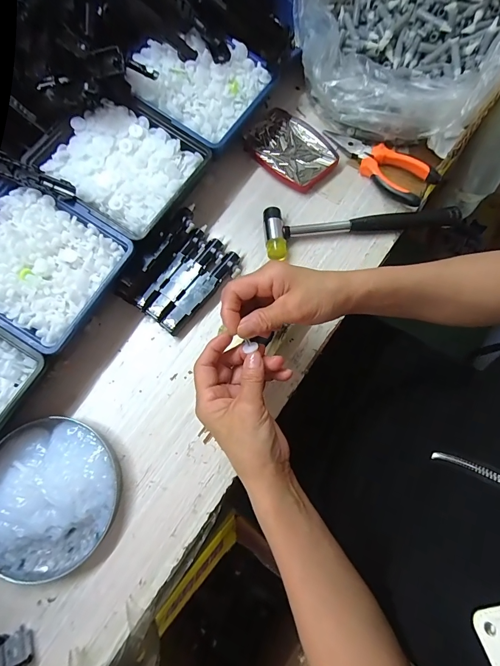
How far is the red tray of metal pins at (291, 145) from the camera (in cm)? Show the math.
Opposite edges: (258, 121), (324, 178)
Physical size parallel to the image plane: about 11.5 cm
Size in pixels = sqrt((324 - 258)^2 + (178 - 121)^2) = 87 px
Focal length: about 330 px
Depth = focal length * physical size / size in pixels = 330 * 11.5 / 87 = 43.6 cm
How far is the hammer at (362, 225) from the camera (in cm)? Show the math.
Opposite edges: (263, 221), (458, 223)
Physical size parallel to the image plane: about 23.7 cm
Size in pixels = sqrt((458 - 263)^2 + (223 - 221)^2) = 195 px
Depth = focal length * physical size / size in pixels = 330 * 23.7 / 195 = 40.1 cm
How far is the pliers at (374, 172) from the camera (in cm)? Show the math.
Opposite edges: (323, 132), (422, 196)
Physical size parallel to the image plane: about 14.9 cm
Size in pixels = sqrt((422 - 323)^2 + (196 - 132)^2) = 118 px
Depth = focal length * physical size / size in pixels = 330 * 14.9 / 118 = 41.7 cm
